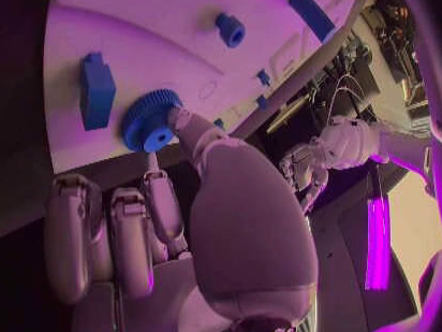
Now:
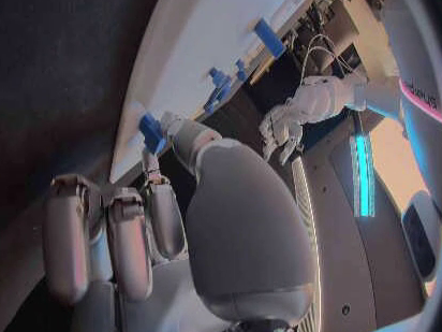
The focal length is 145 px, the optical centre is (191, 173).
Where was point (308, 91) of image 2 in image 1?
[337, 131]
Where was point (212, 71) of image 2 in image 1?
[226, 20]
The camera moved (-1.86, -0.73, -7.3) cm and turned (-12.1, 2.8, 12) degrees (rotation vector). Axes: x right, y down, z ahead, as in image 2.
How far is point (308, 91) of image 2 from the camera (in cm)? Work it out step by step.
In image 1: (337, 131)
Lens distortion: too large to triangulate
Depth ~ 27.2 cm
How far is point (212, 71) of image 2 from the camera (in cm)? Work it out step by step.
In image 1: (226, 20)
Lens distortion: too large to triangulate
Depth ~ 12.0 cm
